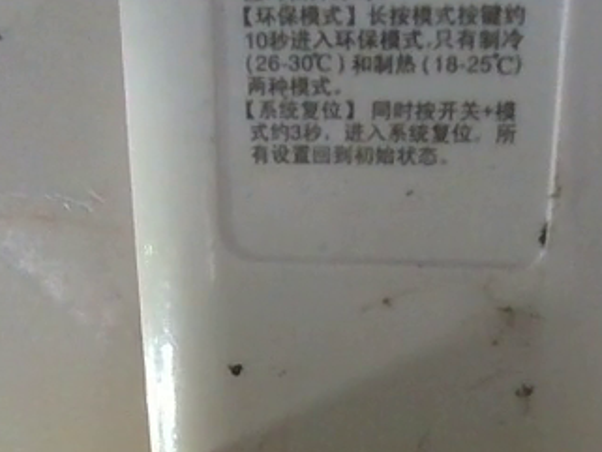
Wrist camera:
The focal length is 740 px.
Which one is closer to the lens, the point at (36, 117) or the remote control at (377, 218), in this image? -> remote control at (377, 218)
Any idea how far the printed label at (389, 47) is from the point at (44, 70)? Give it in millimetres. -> 45
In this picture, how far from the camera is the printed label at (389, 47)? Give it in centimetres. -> 6.8
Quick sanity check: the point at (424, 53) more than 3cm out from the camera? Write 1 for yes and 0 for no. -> 1
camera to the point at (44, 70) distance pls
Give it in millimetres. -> 91
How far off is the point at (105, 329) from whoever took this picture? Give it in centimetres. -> 9.6
